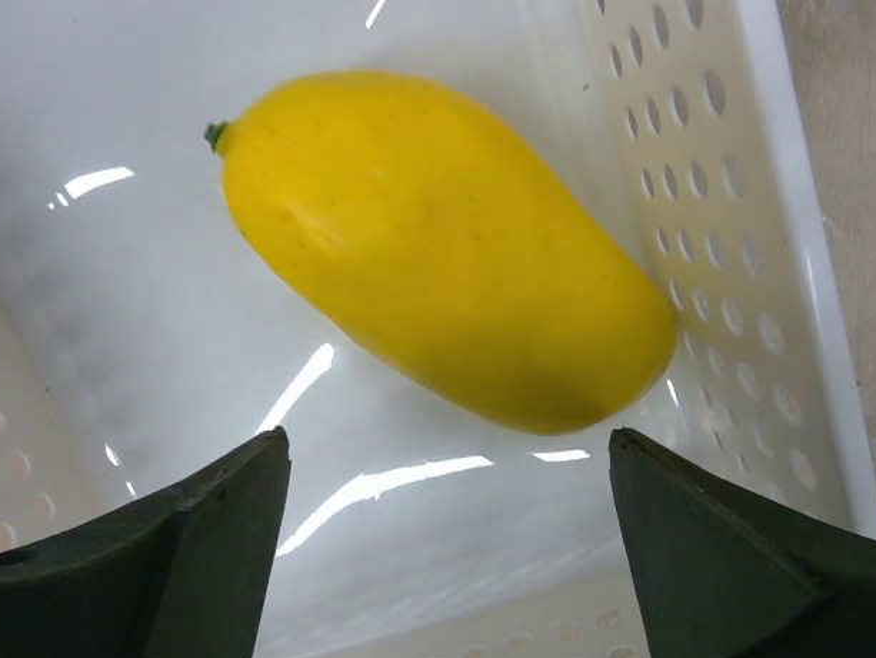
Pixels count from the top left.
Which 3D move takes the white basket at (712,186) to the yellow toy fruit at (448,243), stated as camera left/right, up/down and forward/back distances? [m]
0.051 left, then 0.009 down, then 0.011 forward

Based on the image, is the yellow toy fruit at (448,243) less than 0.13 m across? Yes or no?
yes

